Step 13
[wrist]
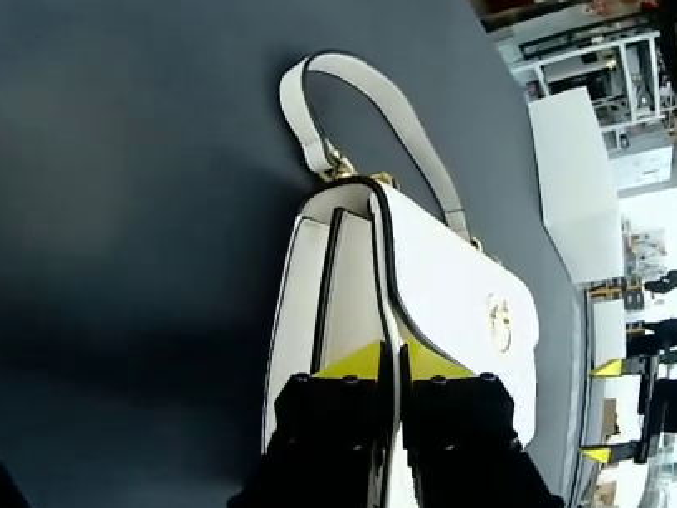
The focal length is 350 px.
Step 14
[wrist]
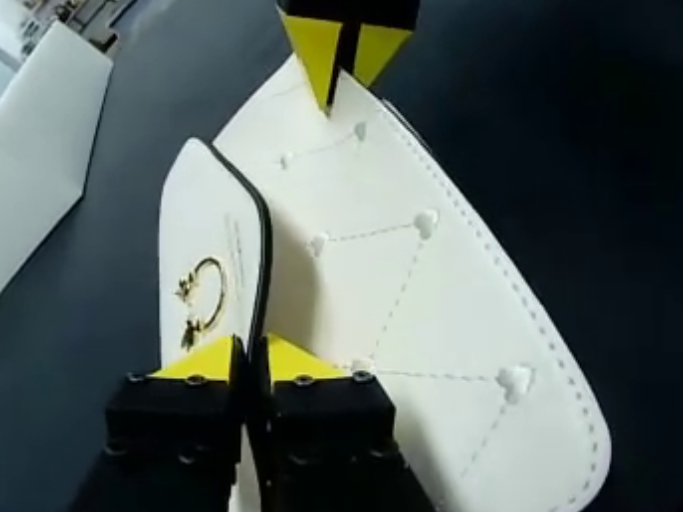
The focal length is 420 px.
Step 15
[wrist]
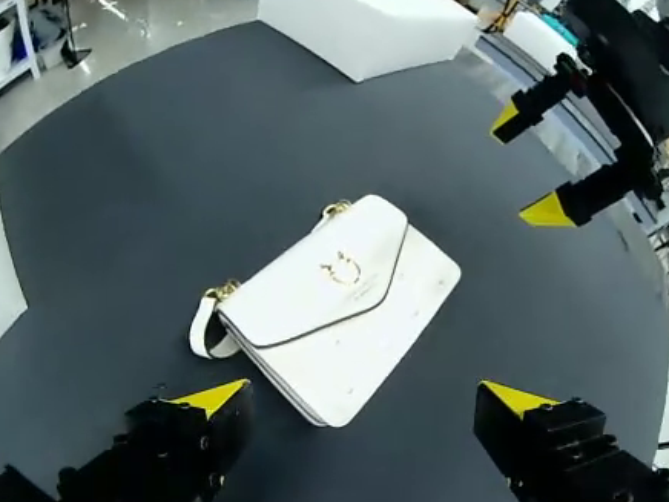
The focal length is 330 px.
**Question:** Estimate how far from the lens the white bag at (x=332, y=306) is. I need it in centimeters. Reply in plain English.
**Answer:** Maybe 26.0 centimetres.

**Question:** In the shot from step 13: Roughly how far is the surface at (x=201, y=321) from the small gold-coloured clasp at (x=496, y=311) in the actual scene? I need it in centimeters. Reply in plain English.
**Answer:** I get 14.3 centimetres.

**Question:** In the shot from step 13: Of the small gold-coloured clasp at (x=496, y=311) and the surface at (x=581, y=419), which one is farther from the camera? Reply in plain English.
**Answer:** The surface at (x=581, y=419) is the more distant one.

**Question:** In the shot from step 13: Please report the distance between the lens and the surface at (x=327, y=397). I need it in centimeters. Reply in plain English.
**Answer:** That's 8.4 centimetres.

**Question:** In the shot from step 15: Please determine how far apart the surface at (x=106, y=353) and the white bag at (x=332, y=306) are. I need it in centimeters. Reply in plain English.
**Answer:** Close to 22.3 centimetres.

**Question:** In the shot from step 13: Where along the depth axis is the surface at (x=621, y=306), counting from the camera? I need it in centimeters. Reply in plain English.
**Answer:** It's about 123.4 centimetres away.

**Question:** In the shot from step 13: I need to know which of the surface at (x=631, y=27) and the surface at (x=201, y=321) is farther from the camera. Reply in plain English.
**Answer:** That would be the surface at (x=631, y=27).

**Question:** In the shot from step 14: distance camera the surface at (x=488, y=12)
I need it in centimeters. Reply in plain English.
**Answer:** The camera is 20.8 centimetres from the surface at (x=488, y=12).

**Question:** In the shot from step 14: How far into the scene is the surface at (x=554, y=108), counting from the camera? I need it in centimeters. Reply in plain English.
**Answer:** That's 16.8 centimetres.

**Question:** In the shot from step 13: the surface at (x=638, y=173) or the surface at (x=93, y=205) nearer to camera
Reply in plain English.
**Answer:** The surface at (x=93, y=205), it seems.

